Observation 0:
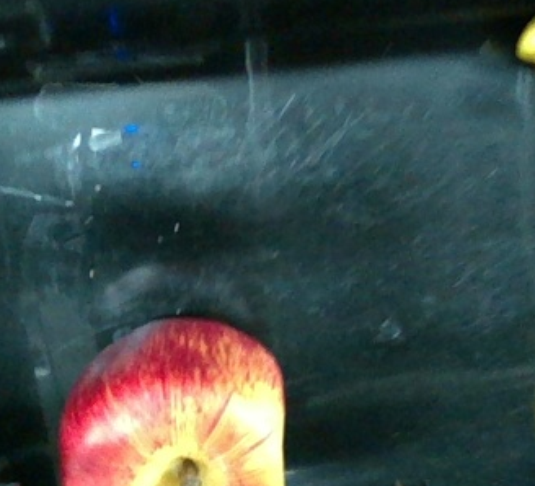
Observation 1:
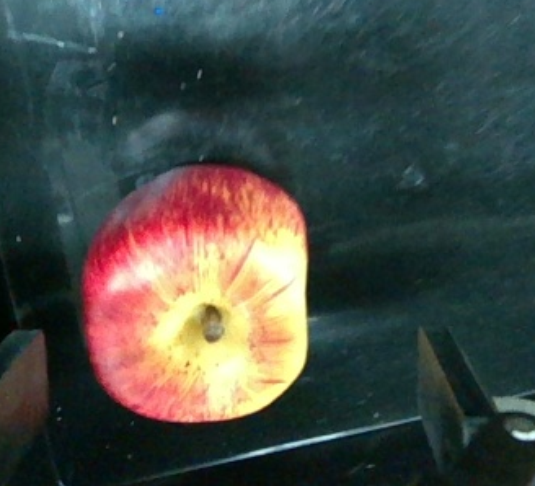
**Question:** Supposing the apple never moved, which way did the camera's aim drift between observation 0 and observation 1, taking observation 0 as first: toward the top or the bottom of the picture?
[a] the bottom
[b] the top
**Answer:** a

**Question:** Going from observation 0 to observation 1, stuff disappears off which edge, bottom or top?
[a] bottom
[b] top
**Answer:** b

